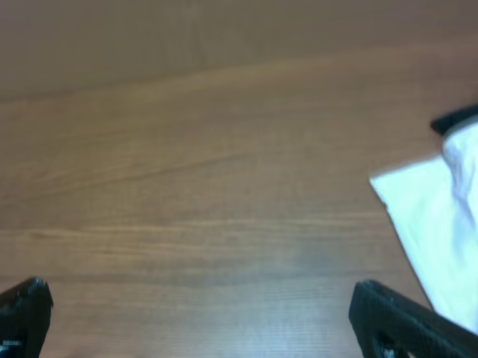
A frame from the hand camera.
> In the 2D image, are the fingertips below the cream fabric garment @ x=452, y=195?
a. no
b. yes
b
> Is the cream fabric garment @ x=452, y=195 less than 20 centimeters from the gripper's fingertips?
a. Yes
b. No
b
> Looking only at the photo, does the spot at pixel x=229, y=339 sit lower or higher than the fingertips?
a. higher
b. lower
b
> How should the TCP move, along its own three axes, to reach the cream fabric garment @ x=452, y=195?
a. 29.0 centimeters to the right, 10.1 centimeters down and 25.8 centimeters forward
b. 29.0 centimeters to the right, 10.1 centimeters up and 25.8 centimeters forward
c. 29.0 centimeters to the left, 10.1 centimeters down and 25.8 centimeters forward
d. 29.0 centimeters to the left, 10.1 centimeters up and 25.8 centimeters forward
a
